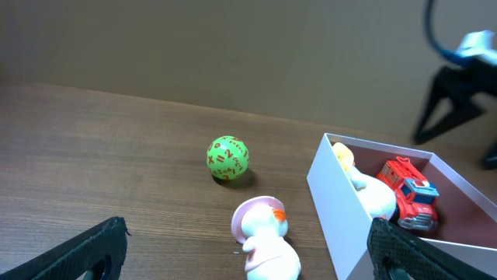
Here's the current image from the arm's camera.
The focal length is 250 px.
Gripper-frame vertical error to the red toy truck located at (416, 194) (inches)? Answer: 5.8 inches down.
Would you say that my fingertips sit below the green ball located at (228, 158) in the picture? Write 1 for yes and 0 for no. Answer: 1.
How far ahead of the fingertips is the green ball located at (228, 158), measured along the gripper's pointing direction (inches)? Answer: 9.3 inches.
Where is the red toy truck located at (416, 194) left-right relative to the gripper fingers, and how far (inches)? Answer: 9.1 inches to the right.
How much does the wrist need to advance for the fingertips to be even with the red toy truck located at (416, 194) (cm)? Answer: 20.8 centimeters.
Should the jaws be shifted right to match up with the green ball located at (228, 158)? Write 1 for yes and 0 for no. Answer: 0
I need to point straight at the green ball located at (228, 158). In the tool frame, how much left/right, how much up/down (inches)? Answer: 1.1 inches to the left, then 4.1 inches down.
